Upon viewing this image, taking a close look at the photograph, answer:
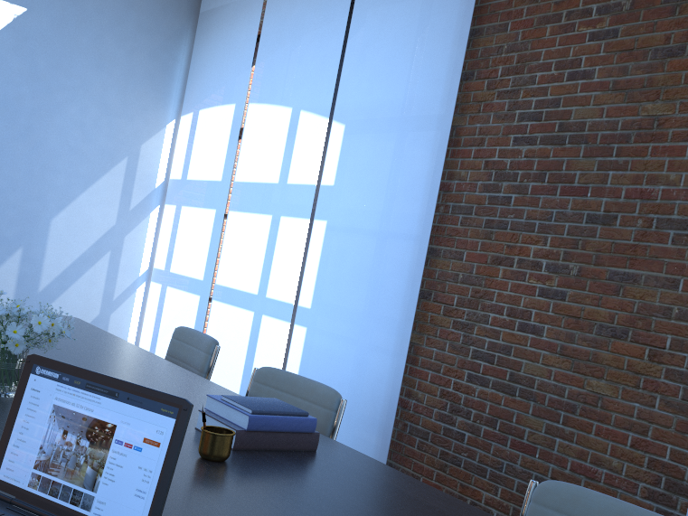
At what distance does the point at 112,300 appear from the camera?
760cm

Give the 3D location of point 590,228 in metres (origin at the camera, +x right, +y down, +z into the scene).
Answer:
(1.20, -0.14, 3.96)

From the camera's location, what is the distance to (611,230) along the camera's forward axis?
12.7 ft

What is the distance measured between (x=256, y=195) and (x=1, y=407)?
14.1 feet

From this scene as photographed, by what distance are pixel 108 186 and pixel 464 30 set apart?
13.2 feet

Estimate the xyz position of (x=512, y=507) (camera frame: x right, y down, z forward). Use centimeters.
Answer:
(85, 127, 404)

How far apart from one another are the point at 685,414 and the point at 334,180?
9.54 ft

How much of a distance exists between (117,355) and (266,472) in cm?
166

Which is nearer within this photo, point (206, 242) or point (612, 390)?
point (612, 390)

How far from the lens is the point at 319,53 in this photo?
5.98 m

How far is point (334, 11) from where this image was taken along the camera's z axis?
19.4ft

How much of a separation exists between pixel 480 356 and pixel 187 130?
427 cm

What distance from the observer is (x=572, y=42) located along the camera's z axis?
4238 millimetres

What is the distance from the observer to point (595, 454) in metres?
3.72

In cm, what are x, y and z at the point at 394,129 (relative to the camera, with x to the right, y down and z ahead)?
(32, -82, 515)

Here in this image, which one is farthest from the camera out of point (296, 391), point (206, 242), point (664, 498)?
point (206, 242)

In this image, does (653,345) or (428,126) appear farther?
(428,126)

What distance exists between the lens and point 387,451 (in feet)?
15.5

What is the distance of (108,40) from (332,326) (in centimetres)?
379

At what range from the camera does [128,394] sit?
1.38 m

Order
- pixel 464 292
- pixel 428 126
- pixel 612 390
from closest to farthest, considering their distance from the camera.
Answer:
pixel 612 390 → pixel 464 292 → pixel 428 126

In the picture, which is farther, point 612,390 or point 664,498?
point 612,390

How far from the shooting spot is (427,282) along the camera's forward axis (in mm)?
4796
